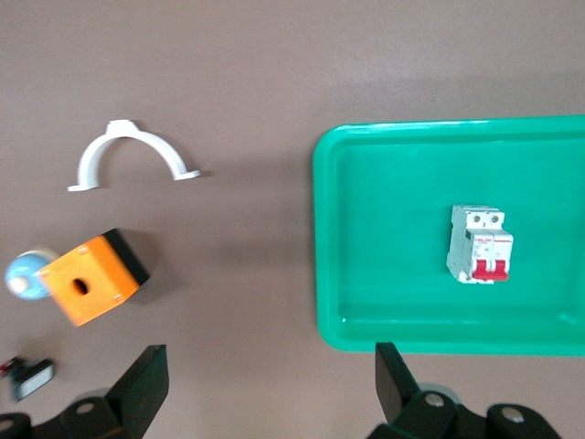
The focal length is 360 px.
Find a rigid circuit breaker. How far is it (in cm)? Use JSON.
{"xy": [480, 251], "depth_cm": 33.5}
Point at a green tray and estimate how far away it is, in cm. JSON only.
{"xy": [390, 180], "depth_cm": 38.9}
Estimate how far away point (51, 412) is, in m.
0.534
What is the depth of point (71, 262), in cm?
38.2
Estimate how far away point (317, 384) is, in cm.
47.4
